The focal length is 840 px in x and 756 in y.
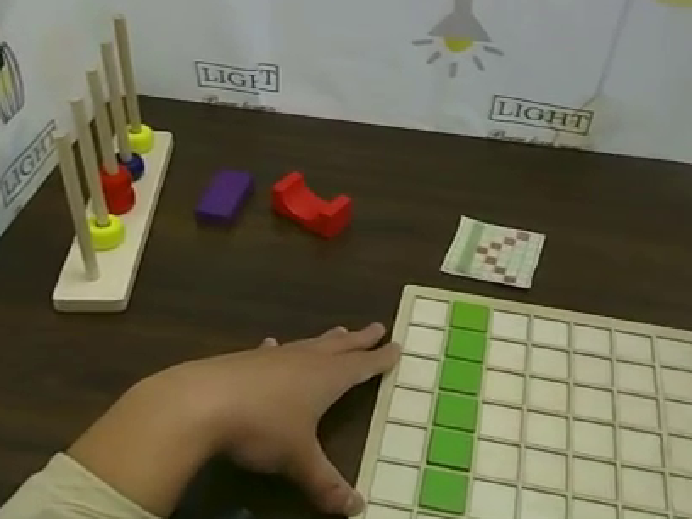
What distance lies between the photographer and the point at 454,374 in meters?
0.573

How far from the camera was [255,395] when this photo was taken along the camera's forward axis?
0.450m

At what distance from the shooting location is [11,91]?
64.7cm

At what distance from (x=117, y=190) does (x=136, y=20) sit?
0.215m

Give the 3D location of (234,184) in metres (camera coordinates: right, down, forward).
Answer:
(-0.094, -0.071, 0.706)

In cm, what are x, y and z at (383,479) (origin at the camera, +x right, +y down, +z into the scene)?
(2.3, 14.2, 52.3)

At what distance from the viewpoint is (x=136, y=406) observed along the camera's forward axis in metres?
0.434

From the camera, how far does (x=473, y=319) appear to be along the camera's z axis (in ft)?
1.993

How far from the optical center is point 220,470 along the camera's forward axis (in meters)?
0.498

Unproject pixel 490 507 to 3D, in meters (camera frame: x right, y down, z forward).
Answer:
(0.084, 0.157, 0.508)

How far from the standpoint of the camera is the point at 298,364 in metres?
0.489

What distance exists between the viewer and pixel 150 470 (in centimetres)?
42.1

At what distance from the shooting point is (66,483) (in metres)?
0.415

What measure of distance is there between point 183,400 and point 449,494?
178 millimetres
